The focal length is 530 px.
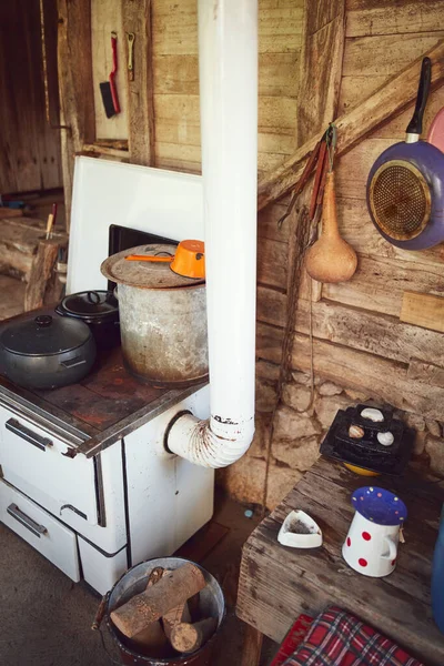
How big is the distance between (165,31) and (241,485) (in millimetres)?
2311

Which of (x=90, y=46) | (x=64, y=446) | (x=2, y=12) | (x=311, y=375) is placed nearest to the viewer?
(x=64, y=446)

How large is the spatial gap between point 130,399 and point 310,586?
0.99m

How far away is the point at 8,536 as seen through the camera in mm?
2727

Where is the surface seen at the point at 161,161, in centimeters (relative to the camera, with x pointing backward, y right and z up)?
(-275, -31, 88)

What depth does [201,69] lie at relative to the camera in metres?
1.60

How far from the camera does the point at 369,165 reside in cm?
197

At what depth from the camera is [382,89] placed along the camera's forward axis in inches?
71.4

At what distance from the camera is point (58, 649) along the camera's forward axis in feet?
7.23

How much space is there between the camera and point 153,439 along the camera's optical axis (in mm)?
2203

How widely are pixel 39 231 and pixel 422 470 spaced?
126 inches

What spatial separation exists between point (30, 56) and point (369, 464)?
5339mm

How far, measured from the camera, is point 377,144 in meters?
1.93

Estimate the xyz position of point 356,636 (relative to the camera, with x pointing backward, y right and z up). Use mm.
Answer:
(-1489, 376, -846)

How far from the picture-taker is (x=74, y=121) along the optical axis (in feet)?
9.77

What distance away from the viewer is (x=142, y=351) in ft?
7.24

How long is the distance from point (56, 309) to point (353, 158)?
4.91 feet

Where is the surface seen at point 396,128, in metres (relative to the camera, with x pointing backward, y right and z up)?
(-1.87, 0.61, 0.72)

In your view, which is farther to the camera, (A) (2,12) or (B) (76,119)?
(A) (2,12)

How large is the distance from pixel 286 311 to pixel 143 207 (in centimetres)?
92

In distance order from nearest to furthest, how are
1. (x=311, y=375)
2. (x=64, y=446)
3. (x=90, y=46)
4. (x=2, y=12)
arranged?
(x=64, y=446) → (x=311, y=375) → (x=90, y=46) → (x=2, y=12)

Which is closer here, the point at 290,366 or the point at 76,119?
the point at 290,366

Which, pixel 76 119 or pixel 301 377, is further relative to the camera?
pixel 76 119
